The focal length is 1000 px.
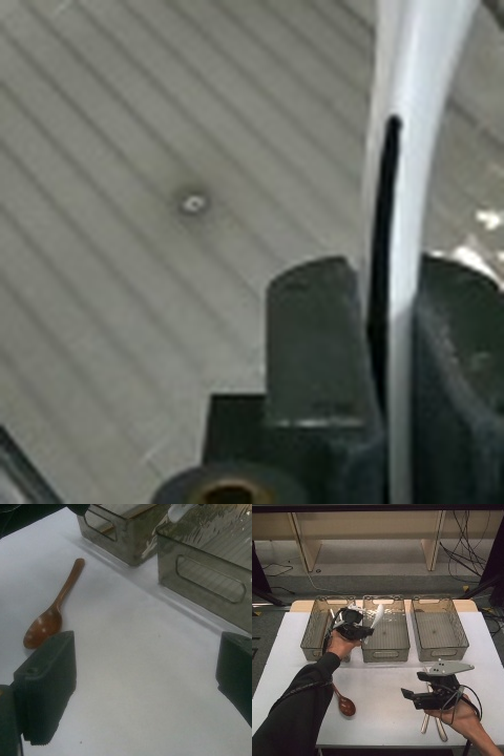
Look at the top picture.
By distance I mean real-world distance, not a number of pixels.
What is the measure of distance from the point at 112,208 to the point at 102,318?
2.9cm

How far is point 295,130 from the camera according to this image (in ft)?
0.82

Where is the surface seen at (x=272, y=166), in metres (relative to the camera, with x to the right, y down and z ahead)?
(0.005, -0.021, 0.244)

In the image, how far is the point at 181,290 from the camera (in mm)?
224

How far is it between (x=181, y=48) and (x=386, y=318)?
18.2cm

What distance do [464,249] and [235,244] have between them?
0.06m

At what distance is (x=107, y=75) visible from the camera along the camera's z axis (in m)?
0.25

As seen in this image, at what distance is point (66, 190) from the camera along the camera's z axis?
0.771 feet

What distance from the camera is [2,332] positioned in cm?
21.5

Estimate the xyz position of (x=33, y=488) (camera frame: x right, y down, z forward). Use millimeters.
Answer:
(-23, 25, 107)

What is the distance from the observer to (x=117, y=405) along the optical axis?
0.685 ft

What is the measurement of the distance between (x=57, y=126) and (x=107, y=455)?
0.09 m

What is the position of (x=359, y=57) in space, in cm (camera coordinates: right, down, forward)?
(2.9, -5.2, 26.4)

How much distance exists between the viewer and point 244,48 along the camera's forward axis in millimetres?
262

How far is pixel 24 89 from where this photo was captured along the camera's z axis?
24.9 centimetres

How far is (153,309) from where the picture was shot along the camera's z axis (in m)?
0.22
